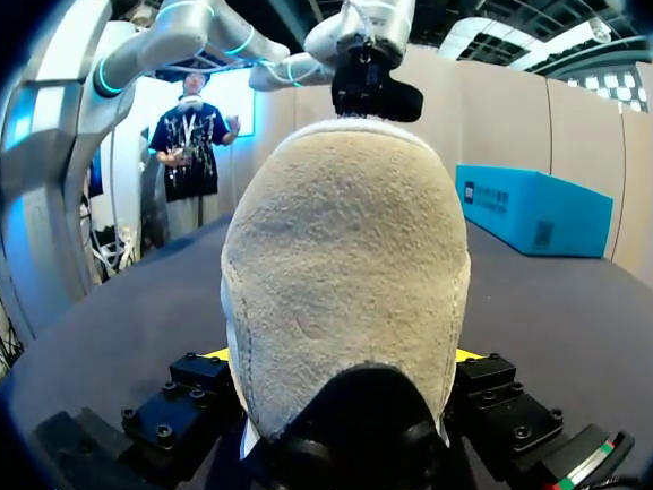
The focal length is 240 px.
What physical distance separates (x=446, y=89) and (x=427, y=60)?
27.3 centimetres

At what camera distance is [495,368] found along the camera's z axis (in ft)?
0.201

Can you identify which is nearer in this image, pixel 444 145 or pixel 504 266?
pixel 504 266

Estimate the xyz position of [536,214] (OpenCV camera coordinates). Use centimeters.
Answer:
(33.2, -5.5, 26.7)

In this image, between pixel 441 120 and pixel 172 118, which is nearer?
pixel 172 118

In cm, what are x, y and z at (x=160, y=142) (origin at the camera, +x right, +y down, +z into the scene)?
(-103.1, -64.1, 110.3)

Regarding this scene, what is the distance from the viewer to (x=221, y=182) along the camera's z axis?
187.7 centimetres

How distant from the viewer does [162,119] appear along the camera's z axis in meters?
1.061

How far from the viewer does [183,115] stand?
110.0cm

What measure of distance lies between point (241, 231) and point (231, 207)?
6.927 ft

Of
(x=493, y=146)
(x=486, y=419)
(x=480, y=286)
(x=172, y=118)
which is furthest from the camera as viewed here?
(x=493, y=146)

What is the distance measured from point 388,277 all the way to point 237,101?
7.099 feet

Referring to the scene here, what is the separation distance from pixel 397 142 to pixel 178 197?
1.526 m

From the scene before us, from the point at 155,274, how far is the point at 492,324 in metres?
0.388

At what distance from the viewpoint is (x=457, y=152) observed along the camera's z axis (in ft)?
4.961

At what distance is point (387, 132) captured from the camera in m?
0.059

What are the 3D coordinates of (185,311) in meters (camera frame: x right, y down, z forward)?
(-0.133, 0.060, 0.188)

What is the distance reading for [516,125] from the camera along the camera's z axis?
47.79 inches

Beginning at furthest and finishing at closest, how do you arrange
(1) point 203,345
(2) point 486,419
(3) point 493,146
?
(3) point 493,146
(1) point 203,345
(2) point 486,419

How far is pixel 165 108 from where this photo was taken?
1509 mm

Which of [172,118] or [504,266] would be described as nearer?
[504,266]

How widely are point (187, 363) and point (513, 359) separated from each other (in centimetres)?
19.1

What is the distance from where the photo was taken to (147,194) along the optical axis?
7.044 ft
